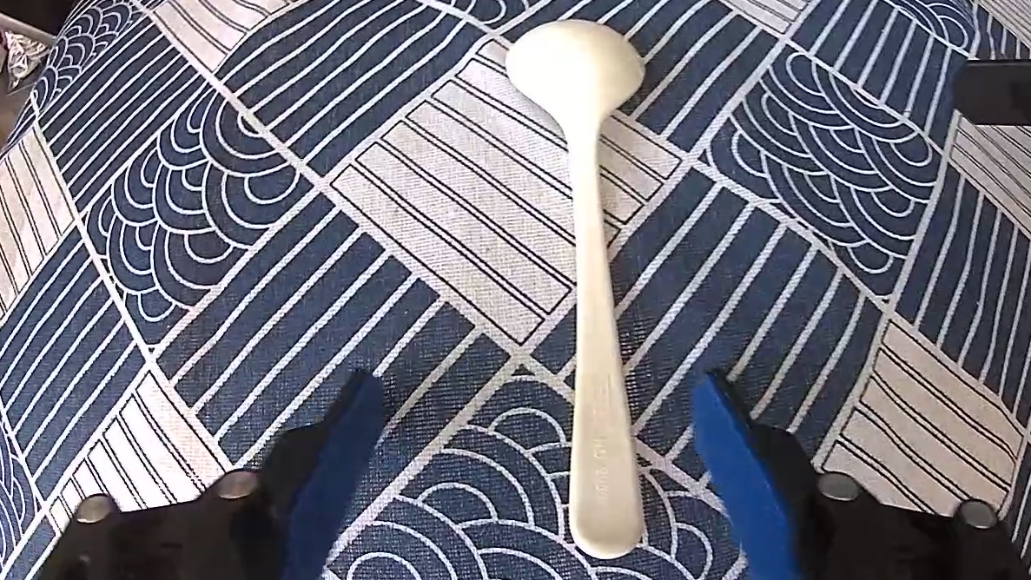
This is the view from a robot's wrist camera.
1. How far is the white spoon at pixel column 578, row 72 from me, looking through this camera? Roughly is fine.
6 inches
